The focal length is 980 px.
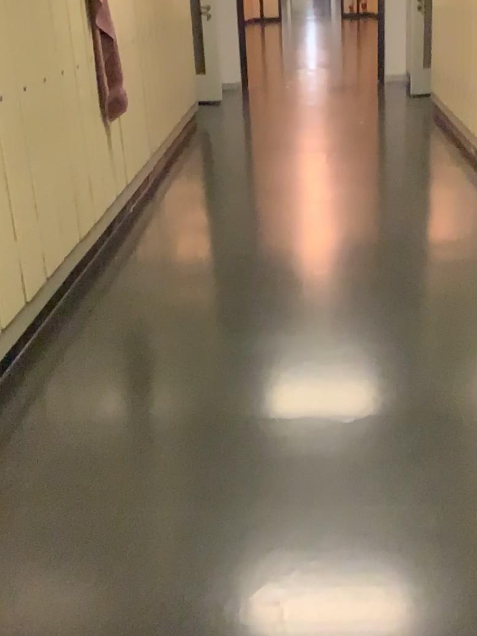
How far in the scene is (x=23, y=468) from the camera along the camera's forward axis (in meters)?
2.99

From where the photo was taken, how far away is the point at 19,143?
158 inches

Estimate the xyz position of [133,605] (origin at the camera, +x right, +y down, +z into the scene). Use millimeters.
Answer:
(-249, 685, 2303)

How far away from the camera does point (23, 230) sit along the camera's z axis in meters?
4.02

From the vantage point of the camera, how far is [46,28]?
180 inches

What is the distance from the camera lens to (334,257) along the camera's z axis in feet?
16.1

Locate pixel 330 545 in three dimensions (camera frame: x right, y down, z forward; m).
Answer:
(0.24, 0.59, 2.48)

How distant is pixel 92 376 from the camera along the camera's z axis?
365 centimetres

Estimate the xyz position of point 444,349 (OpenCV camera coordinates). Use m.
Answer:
(0.79, 0.12, 3.69)

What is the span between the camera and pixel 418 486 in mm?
2732

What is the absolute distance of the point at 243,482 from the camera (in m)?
2.82

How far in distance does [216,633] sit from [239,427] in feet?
3.44

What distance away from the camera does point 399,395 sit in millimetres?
3319
